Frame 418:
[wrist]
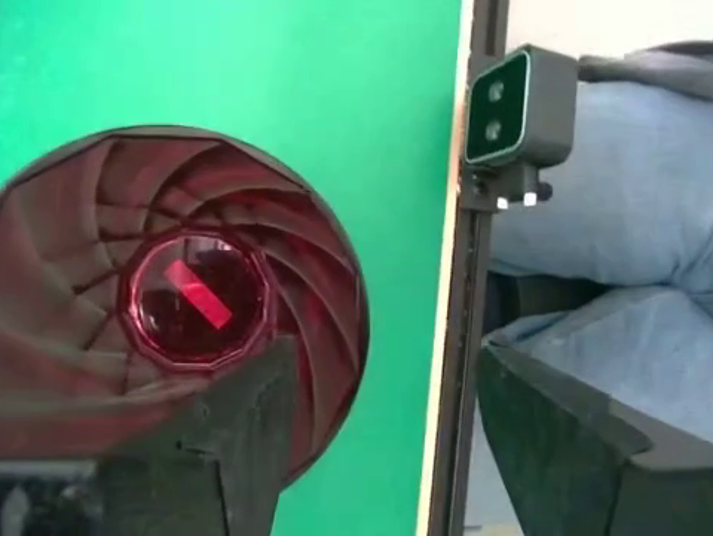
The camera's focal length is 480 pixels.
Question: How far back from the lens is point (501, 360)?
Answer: around 0.091 meters

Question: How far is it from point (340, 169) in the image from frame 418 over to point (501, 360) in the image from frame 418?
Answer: around 0.178 meters

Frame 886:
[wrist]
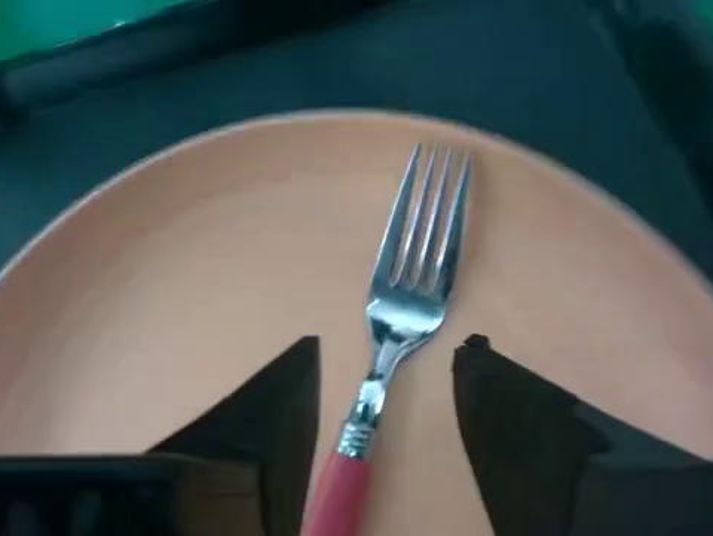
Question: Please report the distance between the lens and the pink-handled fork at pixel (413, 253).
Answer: around 0.175 meters

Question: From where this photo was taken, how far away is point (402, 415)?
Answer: around 0.168 meters

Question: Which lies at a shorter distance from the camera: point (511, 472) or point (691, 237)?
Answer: point (511, 472)

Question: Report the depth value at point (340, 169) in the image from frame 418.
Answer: around 0.252 meters

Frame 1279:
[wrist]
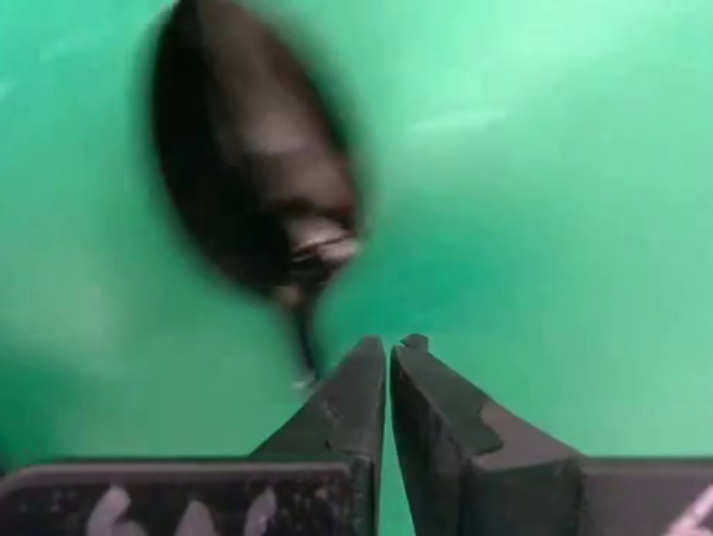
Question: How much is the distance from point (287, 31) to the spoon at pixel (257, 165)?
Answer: around 0.033 meters

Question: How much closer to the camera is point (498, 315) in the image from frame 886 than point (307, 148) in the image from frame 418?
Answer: 0.074 meters

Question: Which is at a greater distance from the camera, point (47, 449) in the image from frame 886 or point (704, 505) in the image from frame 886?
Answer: point (47, 449) in the image from frame 886

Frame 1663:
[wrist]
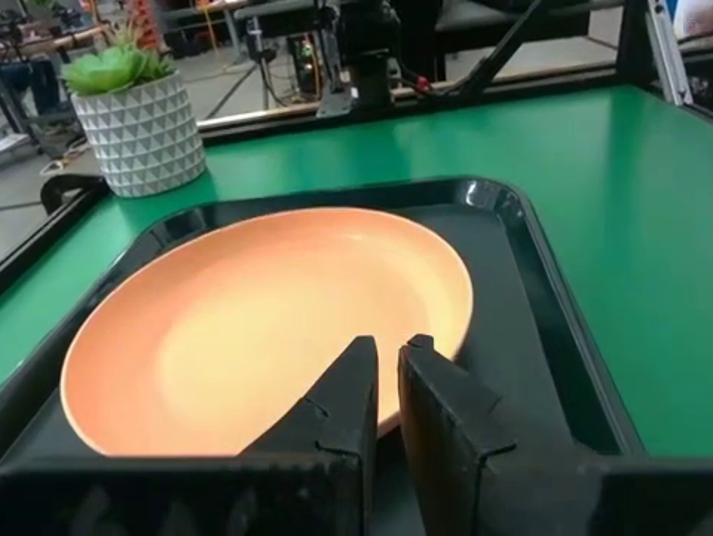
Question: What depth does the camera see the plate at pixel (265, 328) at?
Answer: around 0.364 meters

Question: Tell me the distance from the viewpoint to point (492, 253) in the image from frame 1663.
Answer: around 0.418 meters

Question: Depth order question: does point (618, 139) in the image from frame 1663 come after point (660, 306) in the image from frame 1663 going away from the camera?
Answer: yes

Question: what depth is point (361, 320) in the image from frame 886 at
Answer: around 0.180 meters

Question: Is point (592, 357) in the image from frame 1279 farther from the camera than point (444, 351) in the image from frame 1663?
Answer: no

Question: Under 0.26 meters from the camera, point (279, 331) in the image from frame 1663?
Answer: no

